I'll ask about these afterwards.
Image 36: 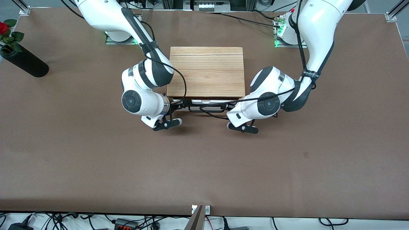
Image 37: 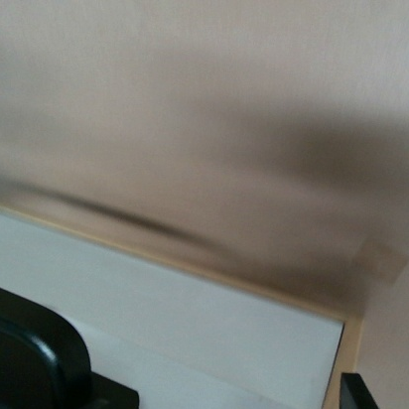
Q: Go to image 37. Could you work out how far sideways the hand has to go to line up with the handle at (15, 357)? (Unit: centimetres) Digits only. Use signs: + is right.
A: -7.4
